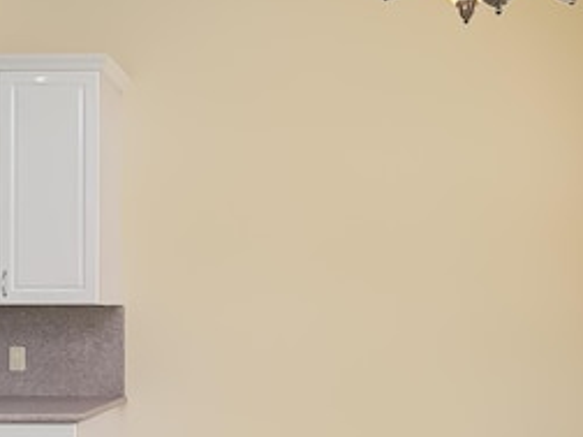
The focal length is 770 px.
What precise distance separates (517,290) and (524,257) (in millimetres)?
167

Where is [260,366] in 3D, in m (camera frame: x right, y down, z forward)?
(-0.16, 0.76, 3.86)

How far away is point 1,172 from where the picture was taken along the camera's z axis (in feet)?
11.6

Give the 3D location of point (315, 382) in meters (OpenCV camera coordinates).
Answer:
(0.12, 0.84, 3.84)

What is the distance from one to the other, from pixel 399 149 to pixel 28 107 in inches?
69.1

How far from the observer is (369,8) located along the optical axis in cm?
404

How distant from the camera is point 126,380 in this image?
3.87 metres

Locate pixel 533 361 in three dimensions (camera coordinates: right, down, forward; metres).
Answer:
(1.23, 0.73, 3.80)

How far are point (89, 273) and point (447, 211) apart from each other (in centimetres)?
177

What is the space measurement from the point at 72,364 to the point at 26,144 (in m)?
1.09

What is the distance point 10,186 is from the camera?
3.54m

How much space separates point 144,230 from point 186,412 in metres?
0.95

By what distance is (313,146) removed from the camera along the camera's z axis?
398cm

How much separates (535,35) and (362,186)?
114 centimetres

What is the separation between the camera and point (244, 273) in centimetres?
391

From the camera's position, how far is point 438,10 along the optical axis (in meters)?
4.01

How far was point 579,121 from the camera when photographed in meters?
3.92

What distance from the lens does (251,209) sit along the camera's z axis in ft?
13.0
